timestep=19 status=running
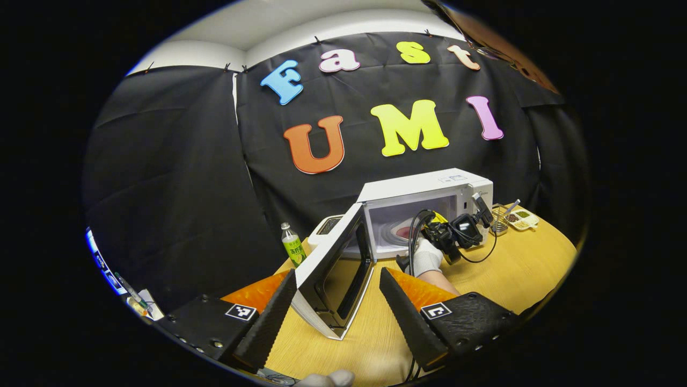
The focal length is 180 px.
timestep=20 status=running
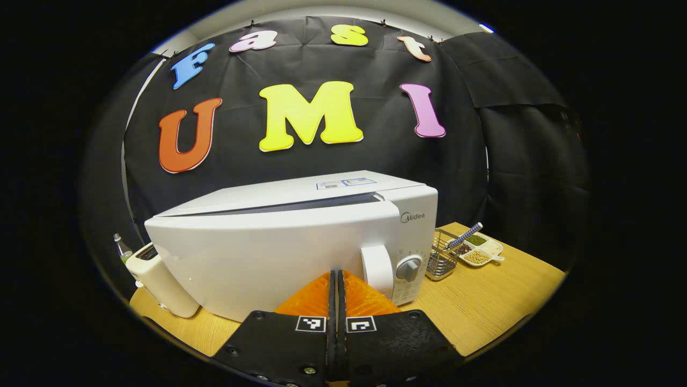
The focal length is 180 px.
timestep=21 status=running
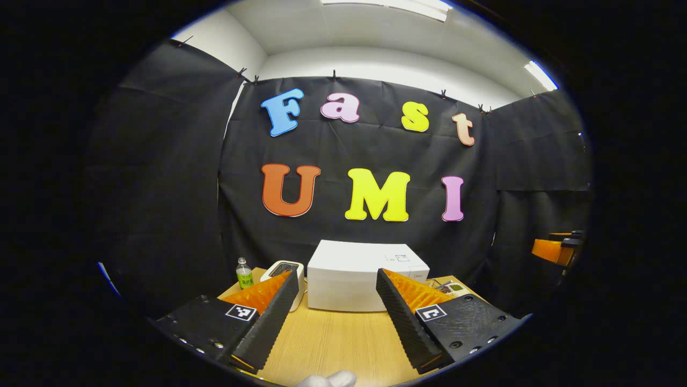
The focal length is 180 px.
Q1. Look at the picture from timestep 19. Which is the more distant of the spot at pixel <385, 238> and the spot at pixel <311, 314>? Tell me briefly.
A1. That's the spot at pixel <385, 238>.

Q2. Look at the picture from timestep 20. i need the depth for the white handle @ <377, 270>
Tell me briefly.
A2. It's roughly 12 cm from the lens.

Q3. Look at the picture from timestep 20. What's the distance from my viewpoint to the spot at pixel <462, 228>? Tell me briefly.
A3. Looks like 46 cm.

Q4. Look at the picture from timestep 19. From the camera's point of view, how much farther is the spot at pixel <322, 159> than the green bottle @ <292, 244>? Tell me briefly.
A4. Depth difference is 26 cm.

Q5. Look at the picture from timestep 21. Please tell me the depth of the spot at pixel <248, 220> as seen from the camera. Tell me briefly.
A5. Estimated at 76 cm.

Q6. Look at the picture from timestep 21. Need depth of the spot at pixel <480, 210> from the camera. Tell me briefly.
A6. Estimated at 78 cm.

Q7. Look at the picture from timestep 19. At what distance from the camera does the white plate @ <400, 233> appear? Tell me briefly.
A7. About 55 cm.

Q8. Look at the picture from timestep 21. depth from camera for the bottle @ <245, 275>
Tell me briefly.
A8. Somewhere near 46 cm.

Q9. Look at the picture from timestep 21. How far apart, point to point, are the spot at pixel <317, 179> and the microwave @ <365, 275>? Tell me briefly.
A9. Close to 54 cm.

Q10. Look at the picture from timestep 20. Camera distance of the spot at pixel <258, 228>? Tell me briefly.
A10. Its depth is about 12 cm.

